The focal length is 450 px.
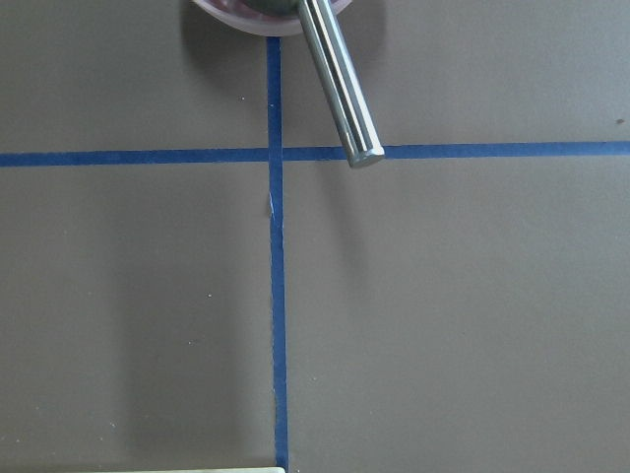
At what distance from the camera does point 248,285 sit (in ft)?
1.129

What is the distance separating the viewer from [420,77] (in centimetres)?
34.0

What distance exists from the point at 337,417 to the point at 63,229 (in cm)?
25.1

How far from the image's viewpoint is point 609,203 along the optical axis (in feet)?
1.131

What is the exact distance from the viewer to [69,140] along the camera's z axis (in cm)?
33.9

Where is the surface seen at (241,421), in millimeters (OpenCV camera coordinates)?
(-57, 142, 348)

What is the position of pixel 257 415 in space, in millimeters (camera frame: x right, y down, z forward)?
(-45, 138, 348)

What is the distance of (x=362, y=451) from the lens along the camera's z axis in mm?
350

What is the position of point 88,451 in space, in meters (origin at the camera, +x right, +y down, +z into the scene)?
(-0.175, 0.166, 0.348)

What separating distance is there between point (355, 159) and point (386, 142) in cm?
12.3

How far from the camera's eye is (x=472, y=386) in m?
0.349

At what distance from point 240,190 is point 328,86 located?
0.131m

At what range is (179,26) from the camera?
0.337 metres

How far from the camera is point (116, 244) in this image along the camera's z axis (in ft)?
1.122

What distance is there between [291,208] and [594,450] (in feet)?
0.984

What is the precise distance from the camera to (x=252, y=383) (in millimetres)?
347

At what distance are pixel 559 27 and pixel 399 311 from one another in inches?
9.65

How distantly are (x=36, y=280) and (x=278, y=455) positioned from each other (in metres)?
0.226
